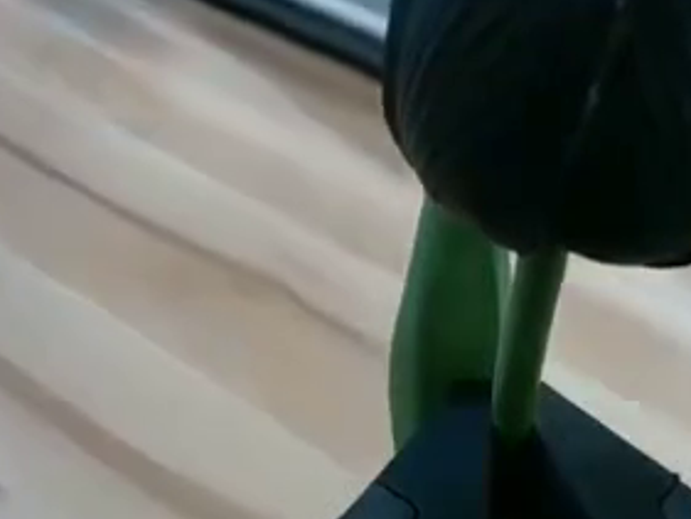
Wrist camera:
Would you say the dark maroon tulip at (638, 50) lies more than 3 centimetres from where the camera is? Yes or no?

yes

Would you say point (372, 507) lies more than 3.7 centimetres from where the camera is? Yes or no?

yes

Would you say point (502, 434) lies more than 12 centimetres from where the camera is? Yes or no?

no

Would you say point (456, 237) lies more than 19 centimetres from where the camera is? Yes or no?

no

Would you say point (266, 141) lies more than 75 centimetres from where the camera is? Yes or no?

no

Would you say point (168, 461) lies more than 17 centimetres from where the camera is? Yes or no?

yes

